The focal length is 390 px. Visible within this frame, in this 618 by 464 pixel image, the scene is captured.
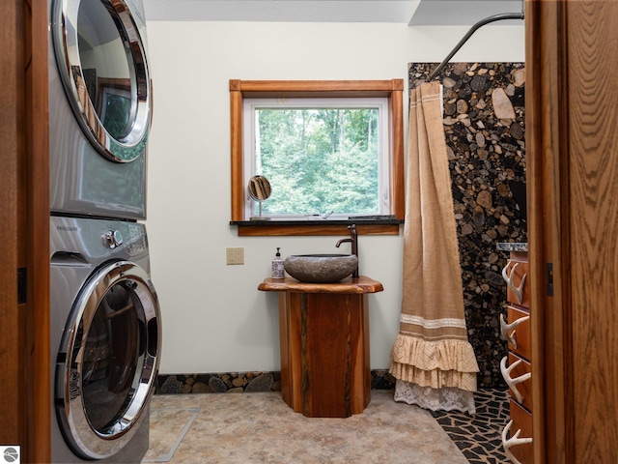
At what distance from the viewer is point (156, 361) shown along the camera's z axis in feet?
4.43

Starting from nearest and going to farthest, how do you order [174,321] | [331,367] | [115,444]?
1. [115,444]
2. [331,367]
3. [174,321]

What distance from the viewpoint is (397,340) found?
2.26 meters

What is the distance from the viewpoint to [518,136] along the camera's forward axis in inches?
96.5

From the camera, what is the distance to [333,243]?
8.14 feet

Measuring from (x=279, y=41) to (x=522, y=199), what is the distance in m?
1.82

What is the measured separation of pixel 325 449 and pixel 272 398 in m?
0.64

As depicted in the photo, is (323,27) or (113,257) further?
(323,27)

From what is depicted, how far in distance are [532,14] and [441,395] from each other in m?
1.96

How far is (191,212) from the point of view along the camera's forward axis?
2.46 metres

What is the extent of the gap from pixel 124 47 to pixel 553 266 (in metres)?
1.31

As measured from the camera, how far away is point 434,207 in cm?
224

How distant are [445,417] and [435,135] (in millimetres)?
1516

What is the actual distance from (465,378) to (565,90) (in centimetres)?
181

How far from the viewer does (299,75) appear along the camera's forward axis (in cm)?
248

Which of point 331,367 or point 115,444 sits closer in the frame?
point 115,444

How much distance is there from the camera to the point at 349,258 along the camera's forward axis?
6.88 ft

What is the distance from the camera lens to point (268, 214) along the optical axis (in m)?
2.60

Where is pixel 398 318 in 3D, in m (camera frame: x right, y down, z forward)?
(0.56, 0.54, 2.48)

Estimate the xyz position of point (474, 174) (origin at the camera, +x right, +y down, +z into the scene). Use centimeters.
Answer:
(103, -36, 246)

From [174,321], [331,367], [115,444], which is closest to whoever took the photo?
[115,444]

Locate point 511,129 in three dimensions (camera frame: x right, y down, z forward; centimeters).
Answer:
(126, -64, 246)

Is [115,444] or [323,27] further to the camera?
[323,27]
